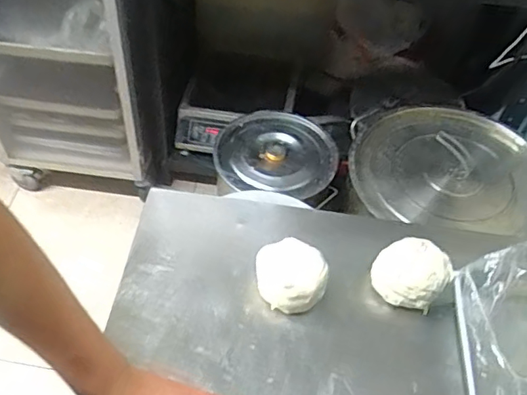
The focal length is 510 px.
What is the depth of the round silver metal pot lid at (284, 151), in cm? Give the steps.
Opposite edges: (213, 156), (339, 156)
Physical span ≈ 33.9 cm
Span in the image = 339 - 213 = 126 px
Depth = focal length · physical span / span in the image = 510 · 33.9 / 126 = 137.2 cm
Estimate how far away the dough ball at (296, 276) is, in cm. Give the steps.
Opposite edges: (291, 237), (291, 315)
Physical span ≈ 8.6 cm
Span in the image = 315 - 237 = 78 px
Depth = focal length · physical span / span in the image = 510 · 8.6 / 78 = 56.2 cm
